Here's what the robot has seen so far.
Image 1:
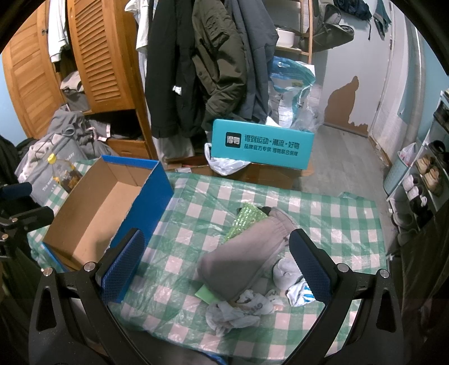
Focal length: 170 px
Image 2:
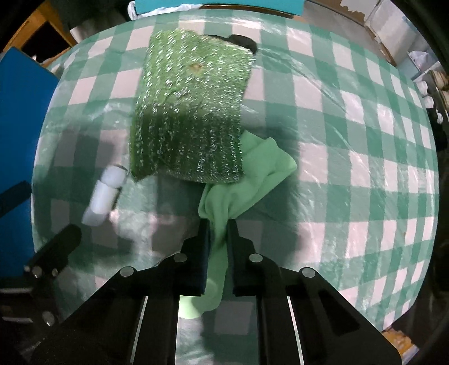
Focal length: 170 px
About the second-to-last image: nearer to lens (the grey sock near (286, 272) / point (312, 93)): The grey sock near (286, 272).
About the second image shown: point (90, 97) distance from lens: 13.1 cm.
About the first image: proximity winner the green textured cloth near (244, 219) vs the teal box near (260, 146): The green textured cloth.
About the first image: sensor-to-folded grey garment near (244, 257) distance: 29.6 cm.
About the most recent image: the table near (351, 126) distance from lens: 13.1 cm.
